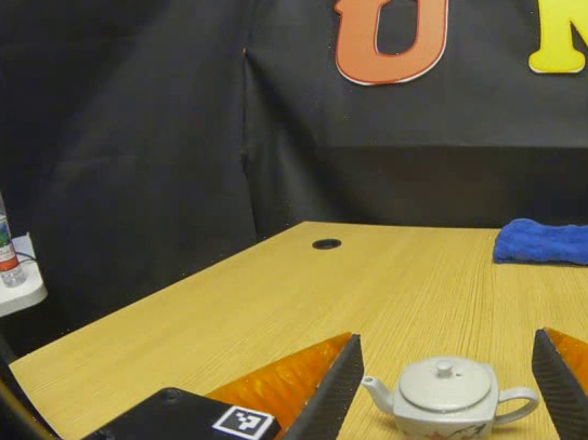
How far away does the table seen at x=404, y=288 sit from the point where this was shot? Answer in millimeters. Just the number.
420
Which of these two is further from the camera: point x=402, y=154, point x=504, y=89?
point x=402, y=154
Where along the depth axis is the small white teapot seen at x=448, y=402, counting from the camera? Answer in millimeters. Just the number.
138
